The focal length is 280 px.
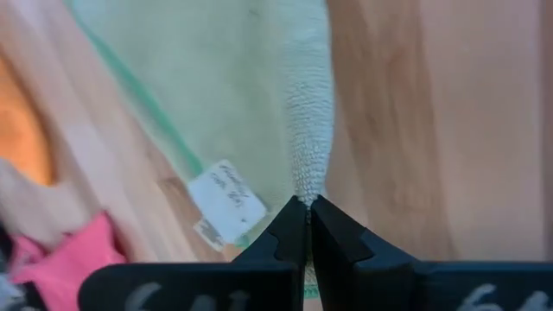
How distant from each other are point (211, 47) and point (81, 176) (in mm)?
207

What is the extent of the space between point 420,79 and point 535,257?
0.392 feet

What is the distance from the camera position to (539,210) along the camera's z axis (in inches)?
5.73

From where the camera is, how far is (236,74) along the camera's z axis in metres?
0.18

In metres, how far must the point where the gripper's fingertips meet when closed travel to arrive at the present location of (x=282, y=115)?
0.08

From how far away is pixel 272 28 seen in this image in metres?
0.16

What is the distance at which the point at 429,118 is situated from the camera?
0.15m

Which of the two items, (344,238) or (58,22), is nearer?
(344,238)

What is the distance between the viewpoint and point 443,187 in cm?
15.9

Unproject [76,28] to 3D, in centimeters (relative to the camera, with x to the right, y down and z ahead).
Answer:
(-15.6, -10.0, 21.3)

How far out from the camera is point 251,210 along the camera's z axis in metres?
0.22

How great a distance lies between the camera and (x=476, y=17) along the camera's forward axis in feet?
0.41

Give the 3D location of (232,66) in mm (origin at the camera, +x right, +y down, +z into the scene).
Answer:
(-30, -59, 178)

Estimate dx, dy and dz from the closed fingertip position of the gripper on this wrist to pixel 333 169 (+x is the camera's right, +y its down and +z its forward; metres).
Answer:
(0.025, -0.012, 0.070)

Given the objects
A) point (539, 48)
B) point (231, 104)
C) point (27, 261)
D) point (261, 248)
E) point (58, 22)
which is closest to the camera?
point (261, 248)

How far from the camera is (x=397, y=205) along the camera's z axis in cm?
17.3

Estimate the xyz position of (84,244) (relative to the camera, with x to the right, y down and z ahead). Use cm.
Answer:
(-21.9, 9.7, 31.2)

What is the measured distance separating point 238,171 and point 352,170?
82 mm

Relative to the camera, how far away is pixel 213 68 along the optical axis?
0.18 meters

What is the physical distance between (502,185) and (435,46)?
8.2 centimetres

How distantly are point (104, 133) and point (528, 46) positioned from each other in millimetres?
294

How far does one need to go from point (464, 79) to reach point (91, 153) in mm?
298

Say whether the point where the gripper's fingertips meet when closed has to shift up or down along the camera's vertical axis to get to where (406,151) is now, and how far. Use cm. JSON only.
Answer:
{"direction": "up", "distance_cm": 2.3}

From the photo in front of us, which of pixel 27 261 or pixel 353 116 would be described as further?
pixel 27 261

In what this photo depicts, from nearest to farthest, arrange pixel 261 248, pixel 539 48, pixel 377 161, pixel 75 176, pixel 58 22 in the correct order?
pixel 261 248 < pixel 539 48 < pixel 377 161 < pixel 58 22 < pixel 75 176

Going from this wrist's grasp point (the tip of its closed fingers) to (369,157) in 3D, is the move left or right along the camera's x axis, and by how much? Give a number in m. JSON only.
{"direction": "right", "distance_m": 0.044}

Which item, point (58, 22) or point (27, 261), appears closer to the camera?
point (58, 22)
